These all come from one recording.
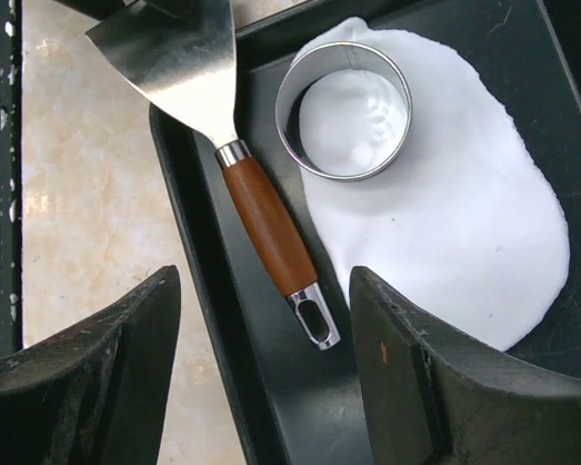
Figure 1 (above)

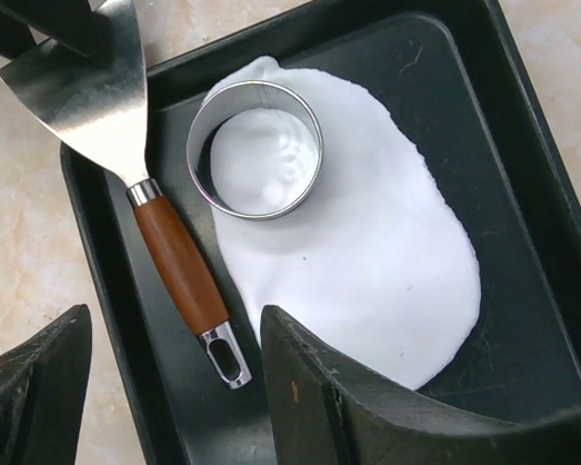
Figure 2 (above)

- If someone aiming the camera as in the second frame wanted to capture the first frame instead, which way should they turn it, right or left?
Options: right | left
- left
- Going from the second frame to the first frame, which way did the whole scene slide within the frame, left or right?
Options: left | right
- right
